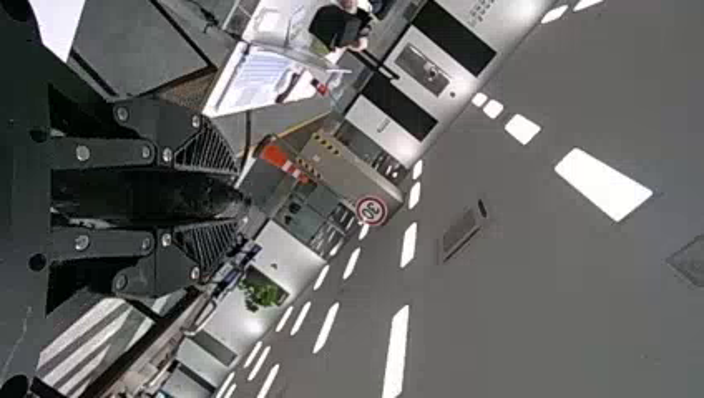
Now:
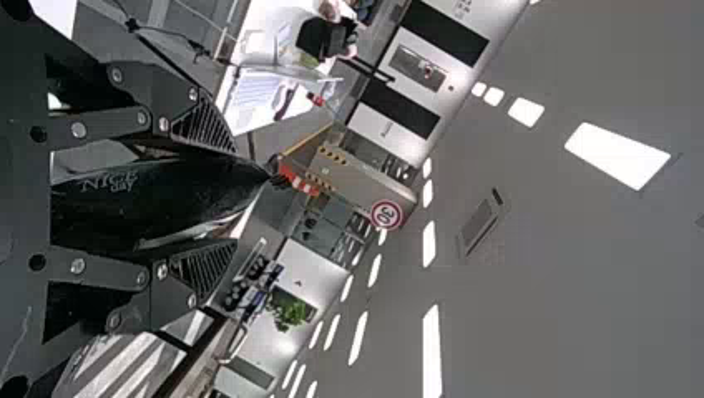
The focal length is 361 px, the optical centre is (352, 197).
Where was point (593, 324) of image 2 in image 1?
[556, 344]
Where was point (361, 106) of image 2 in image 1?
[361, 99]
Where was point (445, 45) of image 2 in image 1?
[453, 51]
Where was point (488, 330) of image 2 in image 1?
[455, 337]
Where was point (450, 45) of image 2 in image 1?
[458, 52]
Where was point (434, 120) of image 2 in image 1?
[431, 123]
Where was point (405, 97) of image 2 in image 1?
[407, 96]
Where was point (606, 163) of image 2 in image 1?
[592, 191]
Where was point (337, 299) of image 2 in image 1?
[311, 286]
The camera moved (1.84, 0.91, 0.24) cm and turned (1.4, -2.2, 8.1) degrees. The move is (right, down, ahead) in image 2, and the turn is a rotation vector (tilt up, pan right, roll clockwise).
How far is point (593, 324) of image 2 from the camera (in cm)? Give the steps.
In image 1: (556, 344)
Lens distortion: small
Corrected for the turn = (556, 344) rotated by (-1.4, 2.2, -8.1) degrees = (597, 326)
Disparity in x = 597 - 593 = 4 px, too small to triangulate
Depth ≈ 205.1 cm
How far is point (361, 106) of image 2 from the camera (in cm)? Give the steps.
In image 1: (361, 99)
Lens distortion: small
Corrected for the turn = (361, 99) rotated by (-1.4, 2.2, -8.1) degrees = (362, 107)
Disparity in x = 362 - 361 = 1 px, too small to triangulate
Depth ≈ 901.4 cm
